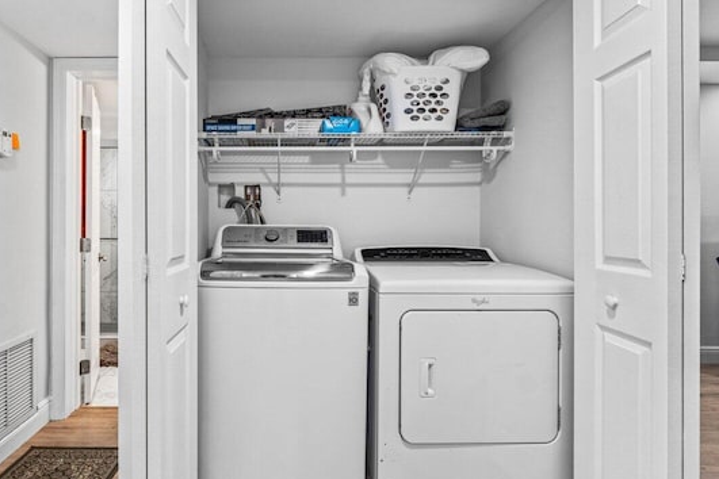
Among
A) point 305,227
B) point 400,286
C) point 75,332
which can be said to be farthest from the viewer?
point 75,332

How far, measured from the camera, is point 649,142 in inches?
60.4

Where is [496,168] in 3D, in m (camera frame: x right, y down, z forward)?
(0.67, -0.35, 2.80)

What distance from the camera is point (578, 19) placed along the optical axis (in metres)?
1.91

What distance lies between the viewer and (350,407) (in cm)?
206

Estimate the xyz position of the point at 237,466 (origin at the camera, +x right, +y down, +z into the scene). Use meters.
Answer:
(-0.45, 0.83, 2.03)

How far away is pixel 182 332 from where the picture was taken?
1701 millimetres

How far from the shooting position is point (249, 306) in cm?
203

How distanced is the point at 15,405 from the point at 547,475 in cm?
249

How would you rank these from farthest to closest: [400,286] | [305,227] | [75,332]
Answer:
[75,332] > [305,227] > [400,286]

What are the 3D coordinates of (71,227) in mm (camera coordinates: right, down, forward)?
(-1634, -65, 3099)

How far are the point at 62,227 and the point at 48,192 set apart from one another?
0.69 feet

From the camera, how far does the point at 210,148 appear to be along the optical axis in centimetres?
252

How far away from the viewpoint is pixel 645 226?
5.09 feet

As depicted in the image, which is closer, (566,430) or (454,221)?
(566,430)

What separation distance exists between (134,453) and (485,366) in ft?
4.01

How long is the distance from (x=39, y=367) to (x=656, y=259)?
298 cm

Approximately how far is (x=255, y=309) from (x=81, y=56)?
201cm

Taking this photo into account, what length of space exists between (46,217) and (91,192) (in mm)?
503

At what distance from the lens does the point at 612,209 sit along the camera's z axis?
1.71 m

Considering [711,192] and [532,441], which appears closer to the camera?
[711,192]

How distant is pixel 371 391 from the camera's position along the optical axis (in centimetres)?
217
